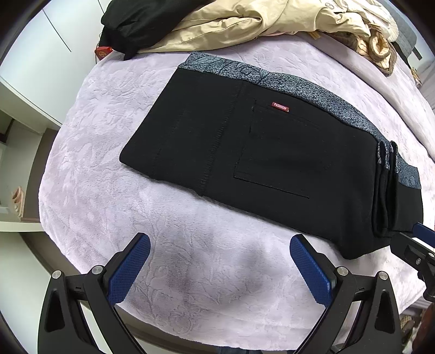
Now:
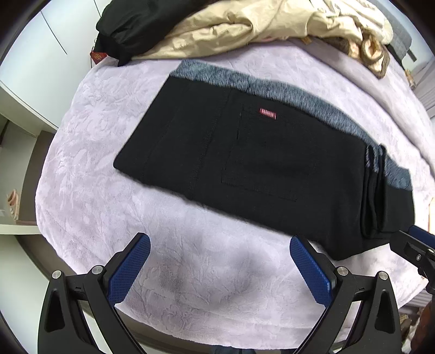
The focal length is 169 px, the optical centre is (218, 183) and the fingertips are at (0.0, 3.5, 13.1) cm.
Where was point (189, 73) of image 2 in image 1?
[199, 65]
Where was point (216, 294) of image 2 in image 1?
[226, 295]
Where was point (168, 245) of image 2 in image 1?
[177, 243]
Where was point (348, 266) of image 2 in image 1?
[352, 265]
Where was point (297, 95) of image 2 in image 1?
[309, 90]
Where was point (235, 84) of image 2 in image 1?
[247, 77]
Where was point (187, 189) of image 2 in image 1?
[198, 184]
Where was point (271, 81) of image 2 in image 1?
[282, 74]
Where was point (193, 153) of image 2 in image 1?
[205, 147]
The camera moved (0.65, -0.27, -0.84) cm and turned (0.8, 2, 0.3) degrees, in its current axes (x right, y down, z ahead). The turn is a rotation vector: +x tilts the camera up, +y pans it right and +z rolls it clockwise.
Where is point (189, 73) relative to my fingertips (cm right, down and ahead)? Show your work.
Match in image 1: (199, 65)
Lens distortion: too large to triangulate
Estimated depth: about 19.4 cm
Right of the camera: about -3.9 cm
Down from the camera: about -15.1 cm
From the fingertips = (right, down, depth) - fingertips = (-3.9, -15.1, 19.4) - (0.0, 3.5, 13.1) = (-3.9, -18.6, 6.3) cm
Would the fingertips close on that exact spot? no
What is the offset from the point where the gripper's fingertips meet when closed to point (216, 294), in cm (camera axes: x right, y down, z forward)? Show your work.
Match in image 1: (226, 295)
Lens distortion: too large to triangulate
Estimated depth: about 15.9 cm
Right of the camera: about -0.2 cm
Down from the camera: about 12.5 cm
From the fingertips = (right, down, depth) - fingertips = (-0.2, 12.5, 15.9) - (0.0, 3.5, 13.1) = (-0.2, 9.0, 2.8) cm
Would the fingertips close on that exact spot? no
